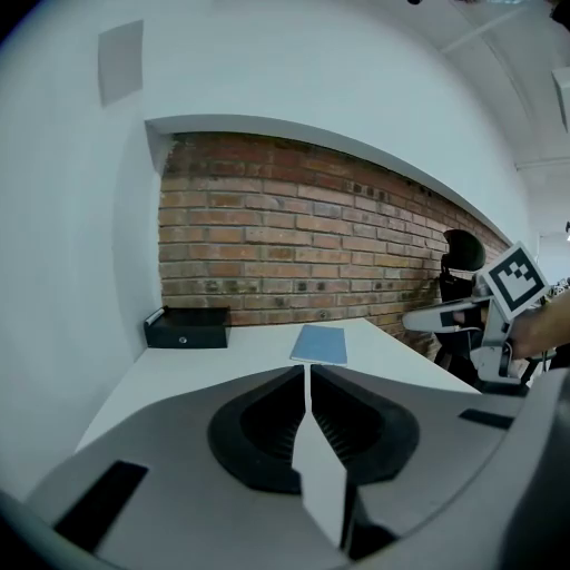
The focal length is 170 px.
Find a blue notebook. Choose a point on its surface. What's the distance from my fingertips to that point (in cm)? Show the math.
Where the fingertips would meet: at (316, 360), depth ≈ 11.0 cm
Blue notebook: at (318, 343), depth ≈ 51.2 cm
Ahead = object depth − fingertip depth = 51.2 − 11.0 = 40.2 cm
Right of the fingertips ≈ 3.6 cm
Down from the fingertips ≈ 13.7 cm
Distance = √(ahead² + right² + down²) = √(40.2² + 3.6² + 13.7²) = 42.6 cm
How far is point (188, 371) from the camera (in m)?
0.325
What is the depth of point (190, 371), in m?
0.327
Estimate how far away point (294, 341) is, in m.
0.520
